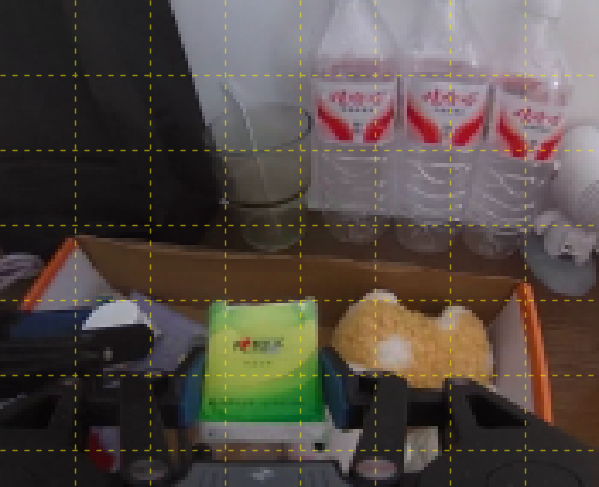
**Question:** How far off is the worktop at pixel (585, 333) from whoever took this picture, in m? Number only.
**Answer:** 0.25

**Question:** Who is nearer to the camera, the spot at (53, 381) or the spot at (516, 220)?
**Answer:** spot at (53, 381)

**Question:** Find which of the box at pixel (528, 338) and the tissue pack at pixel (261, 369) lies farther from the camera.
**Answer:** box

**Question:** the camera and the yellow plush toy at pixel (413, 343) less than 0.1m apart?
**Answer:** no

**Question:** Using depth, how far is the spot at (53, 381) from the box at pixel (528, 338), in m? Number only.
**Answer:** 0.22

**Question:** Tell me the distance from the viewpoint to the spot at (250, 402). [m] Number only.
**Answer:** 0.12

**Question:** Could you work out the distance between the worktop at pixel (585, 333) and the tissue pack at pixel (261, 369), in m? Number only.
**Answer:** 0.28

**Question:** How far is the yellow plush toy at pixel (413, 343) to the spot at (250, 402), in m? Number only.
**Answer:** 0.11

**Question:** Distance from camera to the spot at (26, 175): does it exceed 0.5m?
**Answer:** no

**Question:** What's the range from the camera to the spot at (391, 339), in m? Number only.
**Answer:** 0.21

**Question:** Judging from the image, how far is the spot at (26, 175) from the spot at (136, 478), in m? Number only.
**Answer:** 0.33

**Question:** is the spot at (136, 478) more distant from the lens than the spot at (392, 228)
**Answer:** no

